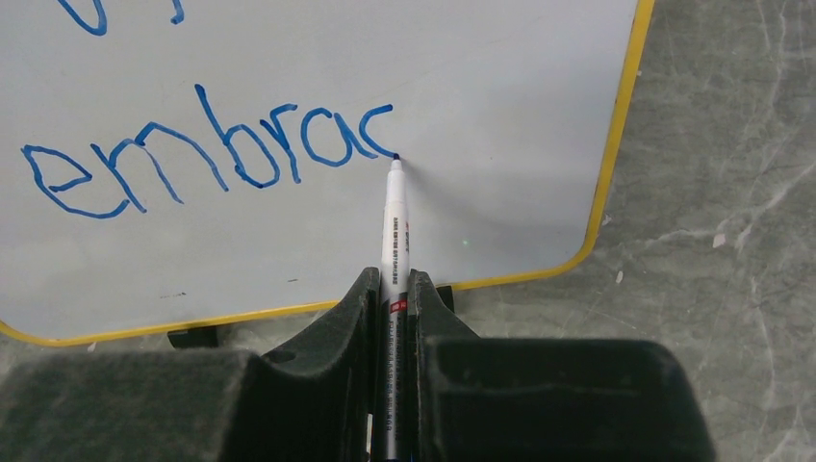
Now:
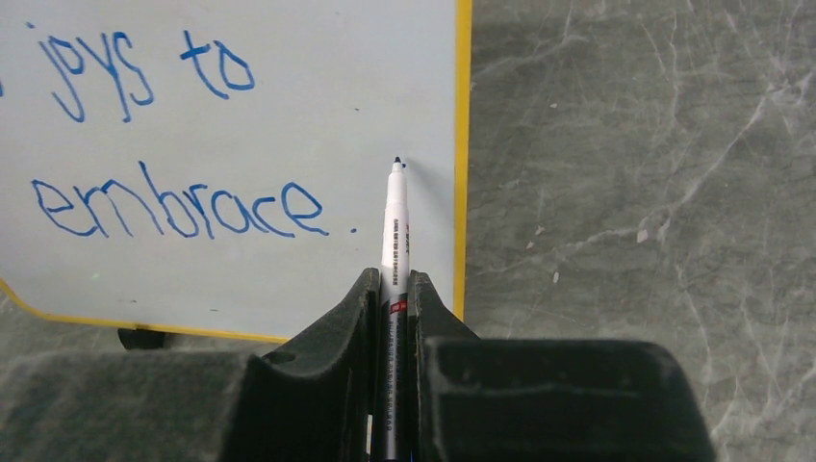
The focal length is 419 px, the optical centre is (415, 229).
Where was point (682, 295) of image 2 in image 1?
[754, 311]
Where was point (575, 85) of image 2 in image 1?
[666, 51]
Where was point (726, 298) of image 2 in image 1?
[799, 320]
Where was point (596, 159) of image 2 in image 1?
[679, 144]
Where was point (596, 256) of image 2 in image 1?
[666, 258]
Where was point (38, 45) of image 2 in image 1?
out of view
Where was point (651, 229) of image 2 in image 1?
[730, 234]
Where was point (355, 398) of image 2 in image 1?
on the gripper
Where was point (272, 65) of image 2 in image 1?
out of view
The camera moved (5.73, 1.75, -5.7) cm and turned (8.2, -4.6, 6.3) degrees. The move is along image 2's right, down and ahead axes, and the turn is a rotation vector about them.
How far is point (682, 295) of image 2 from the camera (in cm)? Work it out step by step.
Match in image 1: (754, 311)
Lens distortion: small
Without the rotation = (754, 311) rotated by (-8.2, 4.6, -6.3) degrees = (839, 340)
Shift in x = 839 - 682 = 157 px
Pixels from centre = 839 - 415 = 424 px
Depth = (focal length * move right - pixels from centre * move ahead) / shift = (419 * 5.73 - 424 * (-5.7)) / 157 = (2400.87 - (-2416.8)) / 157 = 4817.67 / 157 = 30.7 cm
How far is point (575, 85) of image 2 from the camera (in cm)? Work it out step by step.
Match in image 1: (666, 51)
Lens distortion: small
Without the rotation = (666, 51) rotated by (-8.2, 4.6, -6.3) degrees = (680, 84)
Shift in x = 680 - 575 = 105 px
Pixels from centre = 680 - 415 = 265 px
Depth = (focal length * move right - pixels from centre * move ahead) / shift = (419 * 5.73 - 265 * (-5.7)) / 105 = (2400.87 - (-1510.5)) / 105 = 3911.37 / 105 = 37.3 cm
